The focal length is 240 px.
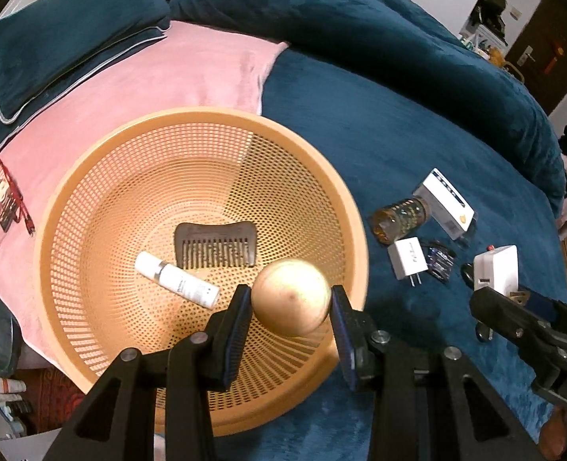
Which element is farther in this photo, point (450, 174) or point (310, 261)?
point (450, 174)

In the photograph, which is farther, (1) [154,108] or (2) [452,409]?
(1) [154,108]

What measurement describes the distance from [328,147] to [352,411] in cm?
36.4

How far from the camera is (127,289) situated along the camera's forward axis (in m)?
0.218

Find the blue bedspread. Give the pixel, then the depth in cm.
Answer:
[373, 133], 41.3 cm

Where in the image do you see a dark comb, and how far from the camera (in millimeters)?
(215, 245), 256 millimeters

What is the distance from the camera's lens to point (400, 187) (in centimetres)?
35.4

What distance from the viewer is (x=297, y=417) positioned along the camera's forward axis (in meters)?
0.190

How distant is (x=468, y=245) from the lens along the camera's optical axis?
0.310 metres

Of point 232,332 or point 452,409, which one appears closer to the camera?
point 452,409

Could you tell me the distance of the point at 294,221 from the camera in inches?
9.87

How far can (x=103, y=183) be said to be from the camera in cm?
19.8

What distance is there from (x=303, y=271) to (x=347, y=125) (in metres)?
0.381

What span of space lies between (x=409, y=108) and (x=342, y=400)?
2.034 feet

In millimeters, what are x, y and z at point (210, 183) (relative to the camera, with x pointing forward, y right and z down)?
(279, -87, -56)

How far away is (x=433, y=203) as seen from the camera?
327mm

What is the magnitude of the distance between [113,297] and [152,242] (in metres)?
0.078

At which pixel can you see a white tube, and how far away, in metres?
(177, 280), 0.215 metres

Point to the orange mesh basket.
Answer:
(76, 219)

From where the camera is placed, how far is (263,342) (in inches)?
8.18

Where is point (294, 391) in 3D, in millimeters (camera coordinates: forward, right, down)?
(125, 6, 98)

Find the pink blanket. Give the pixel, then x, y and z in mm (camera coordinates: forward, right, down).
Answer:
(143, 84), at (389, -301, -309)
